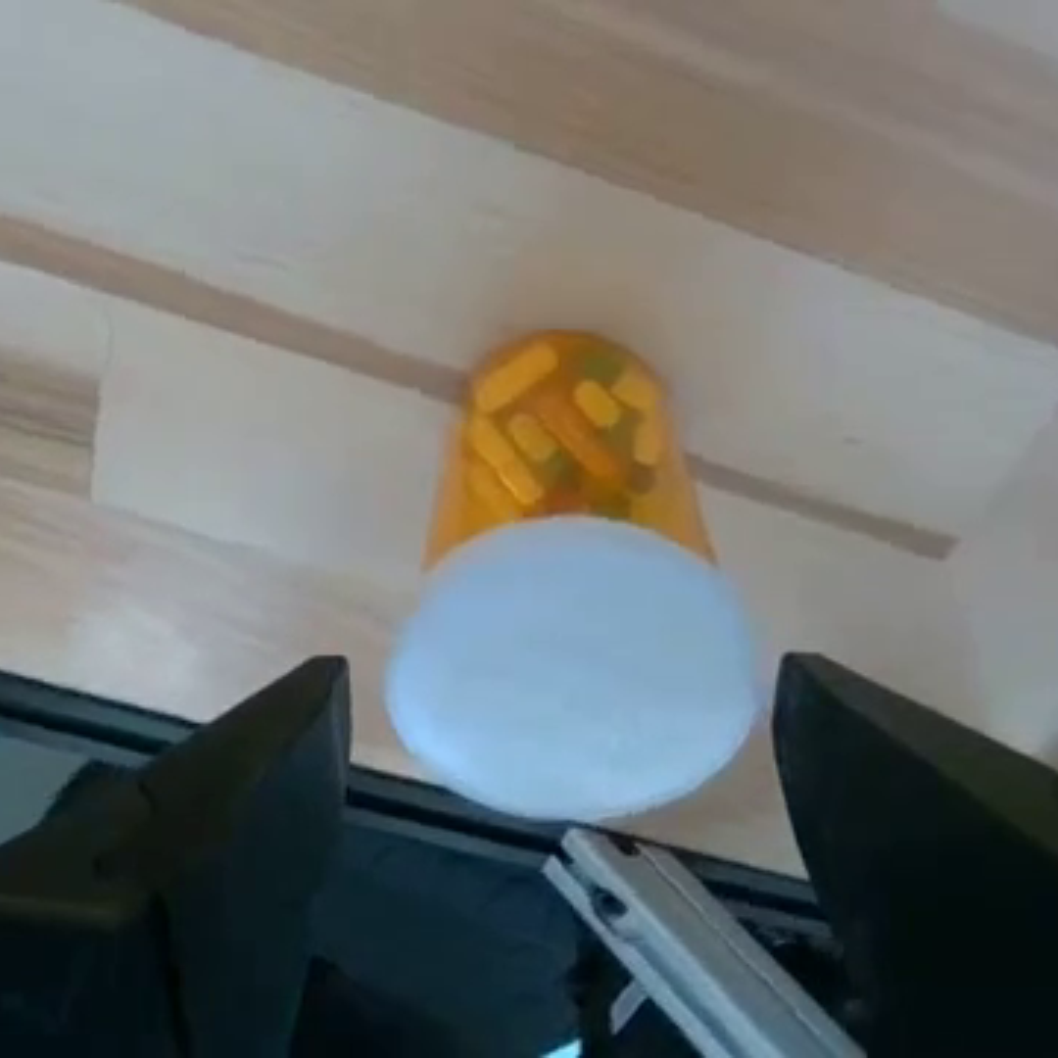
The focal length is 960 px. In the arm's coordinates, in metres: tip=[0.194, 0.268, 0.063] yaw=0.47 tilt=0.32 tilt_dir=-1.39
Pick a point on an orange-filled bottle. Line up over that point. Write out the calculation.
Orange-filled bottle: pixel (574, 680)
Where the gripper would land: (568, 675)
Offset right in the image ≈ 0.001 m
Offset up in the image ≈ 0.000 m
Image right, in the arm's axes = (cos(yaw), sin(yaw)) = (cos(0.47), sin(0.47)) = (0.892, 0.453)
Image up, in the arm's axes = (-sin(yaw), cos(yaw)) = (-0.453, 0.892)
Move = offset right × image right + offset up × image up = 0.001 × (0.892, 0.453) + 0.000 × (-0.453, 0.892) = (0.001, 0.000) m
New position = tip + move = (0.194, 0.268) + (0.001, 0.000) = (0.195, 0.268) m
Length of the move = √(0.001² + 0.000²) = 0.001 m
Lined up before moving (within 0.02 m)? 0.001 < 0.02, so yes
